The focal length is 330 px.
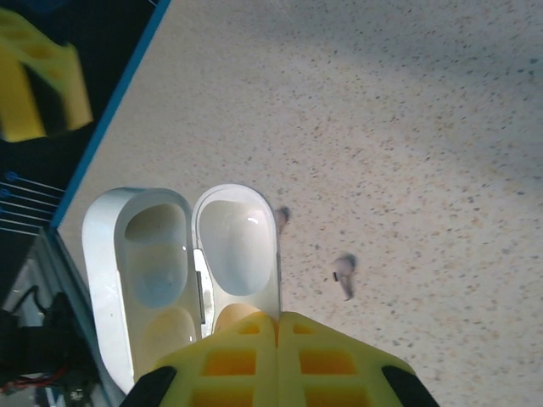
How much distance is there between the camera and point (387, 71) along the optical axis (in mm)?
296

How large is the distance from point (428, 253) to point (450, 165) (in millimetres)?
67

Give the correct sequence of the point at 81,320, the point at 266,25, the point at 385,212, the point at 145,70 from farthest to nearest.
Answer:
1. the point at 145,70
2. the point at 81,320
3. the point at 266,25
4. the point at 385,212

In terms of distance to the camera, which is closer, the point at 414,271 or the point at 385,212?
the point at 414,271

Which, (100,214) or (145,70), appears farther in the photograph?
(145,70)

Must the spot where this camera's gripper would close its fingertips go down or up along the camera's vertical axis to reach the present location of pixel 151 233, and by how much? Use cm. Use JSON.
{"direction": "up", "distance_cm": 2.8}

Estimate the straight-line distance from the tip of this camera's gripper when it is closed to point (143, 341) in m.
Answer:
0.035

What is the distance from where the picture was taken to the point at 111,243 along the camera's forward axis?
2.85 inches

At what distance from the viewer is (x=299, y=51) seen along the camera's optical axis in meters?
0.371

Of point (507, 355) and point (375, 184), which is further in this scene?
point (375, 184)

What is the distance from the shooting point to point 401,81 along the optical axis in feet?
0.935

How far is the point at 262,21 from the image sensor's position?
0.427m

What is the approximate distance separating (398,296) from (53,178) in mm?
708

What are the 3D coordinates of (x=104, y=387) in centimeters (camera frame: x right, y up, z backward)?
(-21.5, -23.2, -42.1)

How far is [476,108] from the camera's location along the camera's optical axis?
24.3cm

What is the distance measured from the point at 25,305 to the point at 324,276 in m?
0.654

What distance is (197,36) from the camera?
0.519 m

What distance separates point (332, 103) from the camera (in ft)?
1.064

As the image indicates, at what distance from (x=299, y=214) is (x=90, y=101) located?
571 millimetres

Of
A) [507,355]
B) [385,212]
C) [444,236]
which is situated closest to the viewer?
[507,355]

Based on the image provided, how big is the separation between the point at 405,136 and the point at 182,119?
324 mm

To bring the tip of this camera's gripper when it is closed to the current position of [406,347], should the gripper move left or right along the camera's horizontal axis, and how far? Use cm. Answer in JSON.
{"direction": "right", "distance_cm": 9.2}

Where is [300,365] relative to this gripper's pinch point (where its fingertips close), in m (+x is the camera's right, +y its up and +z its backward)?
(0.004, 0.003, 0.028)

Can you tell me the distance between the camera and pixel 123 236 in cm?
7.4

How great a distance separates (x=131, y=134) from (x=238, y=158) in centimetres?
27.6

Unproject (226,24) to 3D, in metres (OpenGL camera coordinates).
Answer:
(-0.067, 0.265, -0.477)

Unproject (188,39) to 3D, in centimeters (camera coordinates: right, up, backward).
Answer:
(-13.5, 27.0, -53.1)
